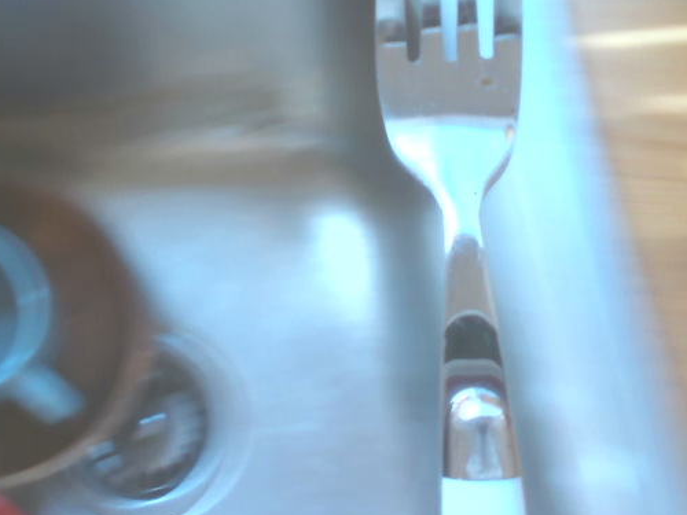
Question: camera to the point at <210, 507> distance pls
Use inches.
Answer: 18.0in

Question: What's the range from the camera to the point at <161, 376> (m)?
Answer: 0.473m

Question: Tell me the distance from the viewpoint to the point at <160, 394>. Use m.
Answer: 0.470m

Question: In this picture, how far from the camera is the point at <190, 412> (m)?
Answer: 0.469m

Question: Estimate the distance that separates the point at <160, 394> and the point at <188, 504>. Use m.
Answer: 0.062m

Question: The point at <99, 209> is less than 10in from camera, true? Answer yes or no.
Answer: No

